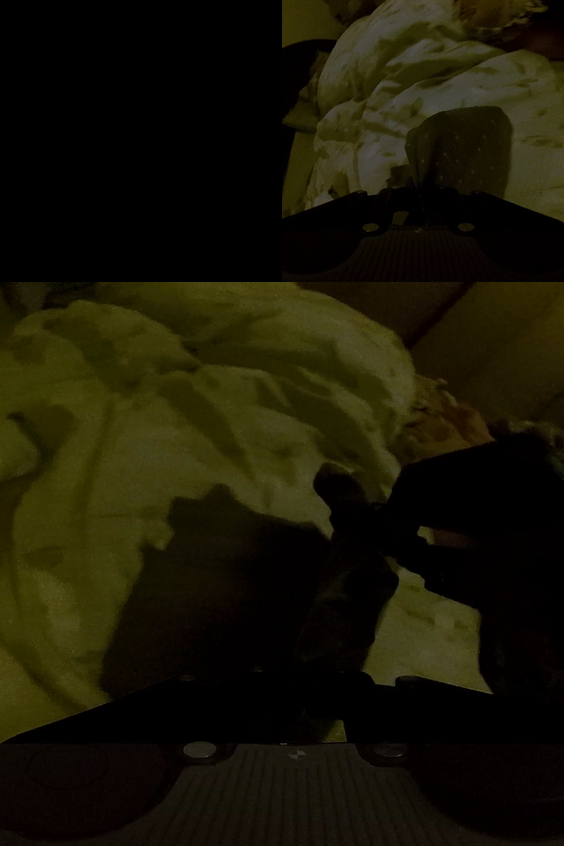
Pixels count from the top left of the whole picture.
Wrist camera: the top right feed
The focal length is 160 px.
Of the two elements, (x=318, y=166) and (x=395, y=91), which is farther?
(x=318, y=166)

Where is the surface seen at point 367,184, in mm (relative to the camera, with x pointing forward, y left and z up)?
(321, 118, -92)

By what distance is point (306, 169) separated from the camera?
61.3 cm

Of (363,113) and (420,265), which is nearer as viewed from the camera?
(420,265)

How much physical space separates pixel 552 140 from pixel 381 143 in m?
0.331

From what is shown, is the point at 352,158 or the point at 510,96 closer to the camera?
the point at 510,96

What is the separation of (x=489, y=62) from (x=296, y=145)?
0.969 m

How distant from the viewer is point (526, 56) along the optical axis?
0.781ft

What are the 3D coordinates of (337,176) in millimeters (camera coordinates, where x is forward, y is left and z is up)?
(373, 221, -92)

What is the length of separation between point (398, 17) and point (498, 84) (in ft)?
0.848

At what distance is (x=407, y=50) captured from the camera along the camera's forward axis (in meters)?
0.298

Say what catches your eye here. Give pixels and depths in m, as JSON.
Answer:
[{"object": "pale patterned bedcover", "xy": [457, 76], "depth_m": 0.283}]

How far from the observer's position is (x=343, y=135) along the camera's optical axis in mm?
451

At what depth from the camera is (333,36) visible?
104.5 cm

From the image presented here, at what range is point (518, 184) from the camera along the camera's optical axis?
0.612ft

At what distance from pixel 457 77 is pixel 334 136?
405mm

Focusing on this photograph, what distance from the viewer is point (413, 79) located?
31.2 cm

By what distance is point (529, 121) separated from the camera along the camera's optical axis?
0.212 meters
